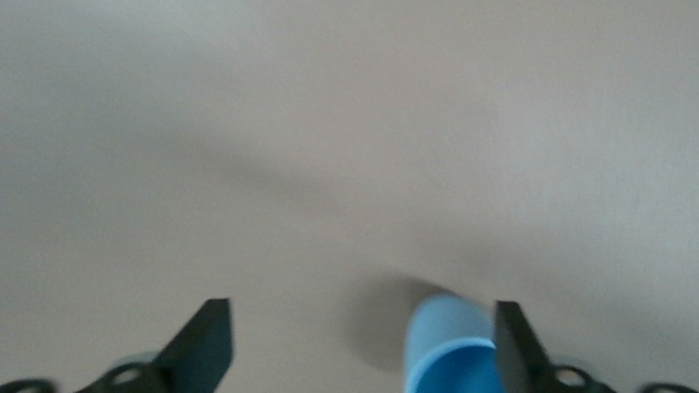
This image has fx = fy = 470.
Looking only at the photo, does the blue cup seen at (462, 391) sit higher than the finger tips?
No.
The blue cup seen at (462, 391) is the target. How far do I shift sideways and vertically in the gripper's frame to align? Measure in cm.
In the gripper's frame, pointing the fingers straight at the blue cup seen at (462, 391) calls for a shift of 5.8 cm to the right and 11.3 cm down.
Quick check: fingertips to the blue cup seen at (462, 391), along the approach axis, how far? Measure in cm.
The blue cup seen at (462, 391) is 14.5 cm ahead.
